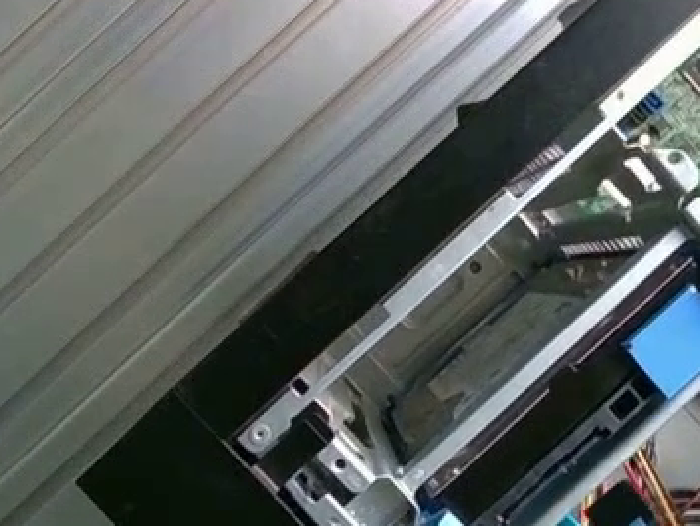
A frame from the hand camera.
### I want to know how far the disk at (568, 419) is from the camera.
The depth is 218 mm.

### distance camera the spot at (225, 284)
It's roughly 370 mm from the lens.

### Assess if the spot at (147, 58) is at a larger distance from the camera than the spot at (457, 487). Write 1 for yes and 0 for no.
1

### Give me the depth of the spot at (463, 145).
Close to 197 mm.

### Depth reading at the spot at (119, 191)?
Looks like 369 mm.

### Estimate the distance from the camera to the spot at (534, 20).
Somewhere near 375 mm.

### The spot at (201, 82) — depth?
Its depth is about 370 mm.

